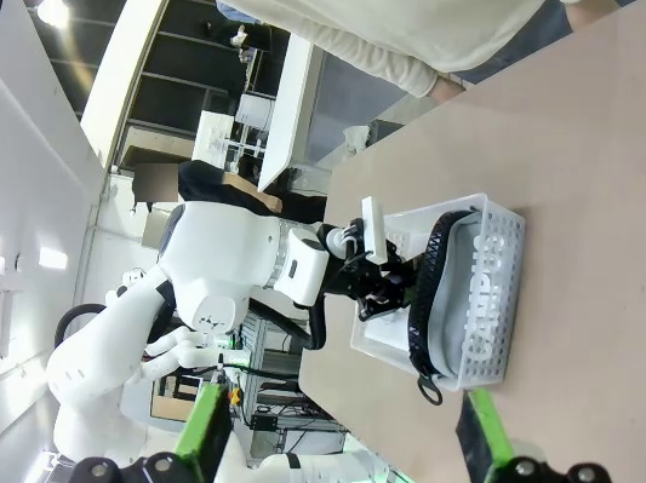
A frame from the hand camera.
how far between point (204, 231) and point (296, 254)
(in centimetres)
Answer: I get 10.3 centimetres.
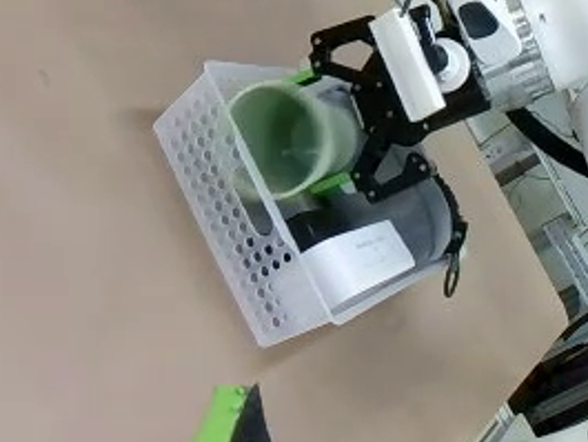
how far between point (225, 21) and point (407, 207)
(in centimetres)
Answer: I get 26.9 centimetres.
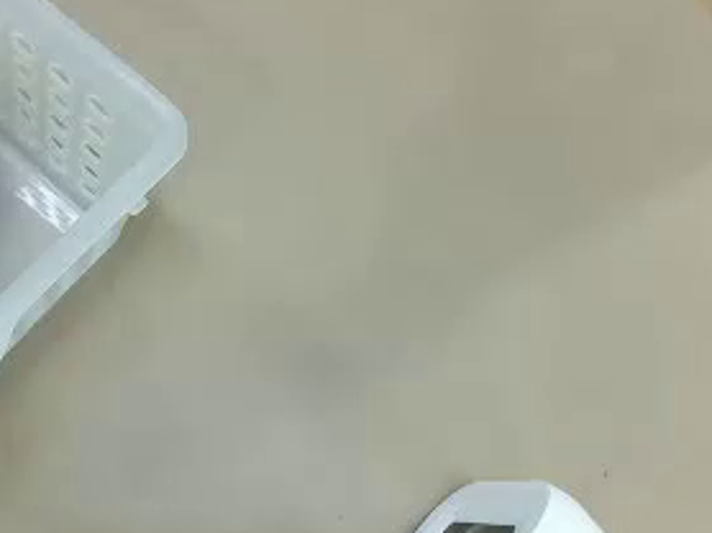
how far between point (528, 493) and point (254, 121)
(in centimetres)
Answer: I get 13.6 centimetres.
